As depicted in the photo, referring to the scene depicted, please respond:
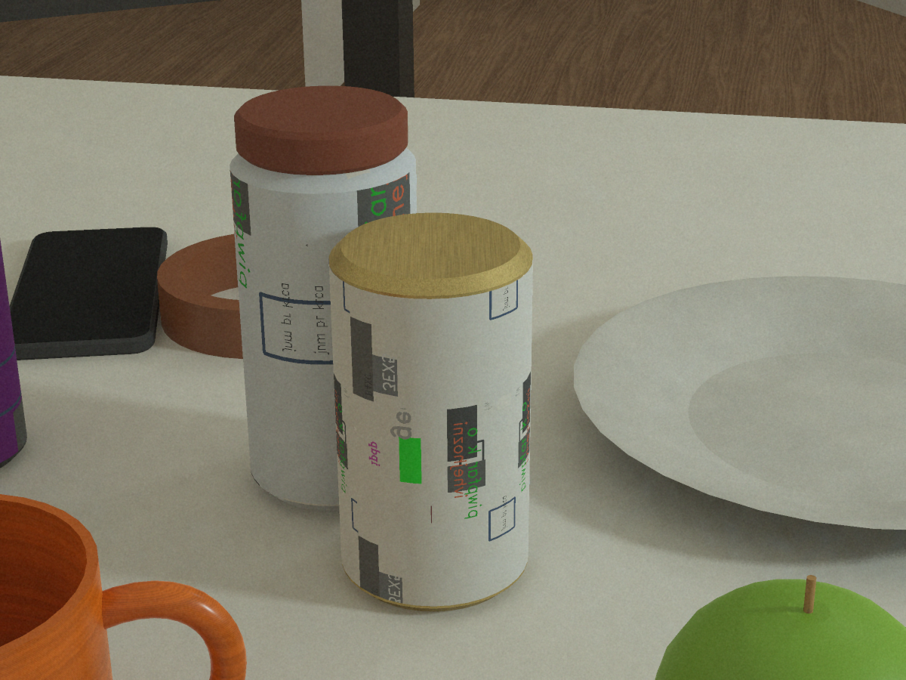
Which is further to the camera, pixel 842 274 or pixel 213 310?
pixel 842 274

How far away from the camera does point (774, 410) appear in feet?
2.162

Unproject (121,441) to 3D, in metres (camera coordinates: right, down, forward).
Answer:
(-0.135, 0.041, 0.647)

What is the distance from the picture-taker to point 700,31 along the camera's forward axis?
12.126 ft

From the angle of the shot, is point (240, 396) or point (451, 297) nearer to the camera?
point (451, 297)

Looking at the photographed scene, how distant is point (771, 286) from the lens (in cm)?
73.8

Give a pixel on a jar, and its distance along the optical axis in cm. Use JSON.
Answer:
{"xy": [284, 245], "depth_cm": 54.7}

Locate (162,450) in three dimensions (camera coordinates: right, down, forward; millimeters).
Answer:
(-117, 45, 639)

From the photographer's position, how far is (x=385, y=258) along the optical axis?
1.642ft

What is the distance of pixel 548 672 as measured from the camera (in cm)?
50.6

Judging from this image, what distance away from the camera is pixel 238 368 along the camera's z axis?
708mm

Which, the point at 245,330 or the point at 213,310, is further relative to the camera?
the point at 213,310

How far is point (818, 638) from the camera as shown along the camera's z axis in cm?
40.1

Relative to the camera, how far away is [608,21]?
378.8cm

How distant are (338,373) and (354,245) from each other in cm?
4.2

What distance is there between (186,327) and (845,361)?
0.973 ft

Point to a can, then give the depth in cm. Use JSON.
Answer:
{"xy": [432, 407], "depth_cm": 49.9}

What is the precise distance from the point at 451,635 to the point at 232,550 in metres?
0.095

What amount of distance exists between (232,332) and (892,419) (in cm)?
28.8
